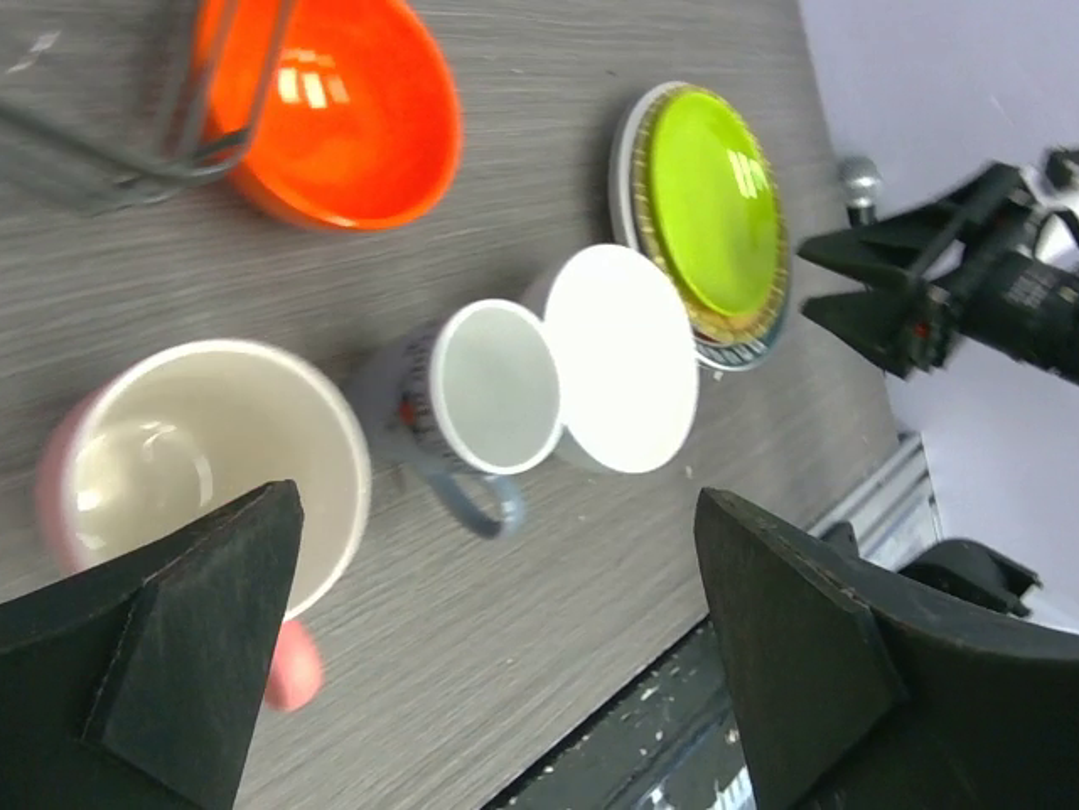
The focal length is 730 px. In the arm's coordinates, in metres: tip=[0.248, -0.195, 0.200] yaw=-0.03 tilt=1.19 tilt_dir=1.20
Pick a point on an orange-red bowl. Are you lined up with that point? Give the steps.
Orange-red bowl: pixel (349, 102)
Going straight down, the gripper lands at: (195, 520)
Error right in the picture ~ 0.040 m
Error up in the picture ~ 0.184 m
Picture right, in the arm's axes = (cos(yaw), sin(yaw)) = (cos(-0.03), sin(-0.03)) = (1.000, -0.030)
Picture up, in the arm's axes = (-sin(yaw), cos(yaw)) = (0.030, 1.000)
Move = error right * picture right + error up * picture up = 0.040 * (1.000, -0.030) + 0.184 * (0.030, 1.000) = (0.046, 0.183) m
Target = tip + move = (0.248, -0.195) + (0.046, 0.183) = (0.294, -0.012) m
Length of the move = sqrt(0.046**2 + 0.183**2) = 0.189 m
Lined up (within 0.02 m)? 0.189 >= 0.02, so no
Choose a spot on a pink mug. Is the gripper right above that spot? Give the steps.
Pink mug: pixel (206, 456)
Going straight down, the gripper lands at: (195, 520)
Error right in the picture ~ 0.001 m
Error up in the picture ~ 0.025 m
Picture right, in the arm's axes = (cos(yaw), sin(yaw)) = (cos(-0.03), sin(-0.03)) = (1.000, -0.030)
Picture up, in the arm's axes = (-sin(yaw), cos(yaw)) = (0.030, 1.000)
Move = error right * picture right + error up * picture up = 0.001 * (1.000, -0.030) + 0.025 * (0.030, 1.000) = (0.002, 0.025) m
Target = tip + move = (0.248, -0.195) + (0.002, 0.025) = (0.250, -0.170) m
Length of the move = sqrt(0.002**2 + 0.025**2) = 0.025 m
Lined up (within 0.02 m)? 0.025 >= 0.02, so no
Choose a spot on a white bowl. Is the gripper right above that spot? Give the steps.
White bowl: pixel (619, 358)
Going straight down, the gripper lands at: (195, 520)
Error right in the picture ~ 0.194 m
Error up in the picture ~ 0.089 m
Picture right, in the arm's axes = (cos(yaw), sin(yaw)) = (cos(-0.03), sin(-0.03)) = (1.000, -0.030)
Picture up, in the arm's axes = (-sin(yaw), cos(yaw)) = (0.030, 1.000)
Move = error right * picture right + error up * picture up = 0.194 * (1.000, -0.030) + 0.089 * (0.030, 1.000) = (0.197, 0.083) m
Target = tip + move = (0.248, -0.195) + (0.197, 0.083) = (0.445, -0.112) m
Length of the move = sqrt(0.197**2 + 0.083**2) = 0.214 m
Lined up (within 0.02 m)? 0.214 >= 0.02, so no
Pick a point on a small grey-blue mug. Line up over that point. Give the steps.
Small grey-blue mug: pixel (484, 388)
Going straight down, the gripper lands at: (195, 520)
Error right in the picture ~ 0.100 m
Error up in the picture ~ 0.058 m
Picture right, in the arm's axes = (cos(yaw), sin(yaw)) = (cos(-0.03), sin(-0.03)) = (1.000, -0.030)
Picture up, in the arm's axes = (-sin(yaw), cos(yaw)) = (0.030, 1.000)
Move = error right * picture right + error up * picture up = 0.100 * (1.000, -0.030) + 0.058 * (0.030, 1.000) = (0.102, 0.055) m
Target = tip + move = (0.248, -0.195) + (0.102, 0.055) = (0.350, -0.140) m
Length of the move = sqrt(0.102**2 + 0.055**2) = 0.116 m
Lined up before the move (within 0.02 m)? 0.116 >= 0.02, so no
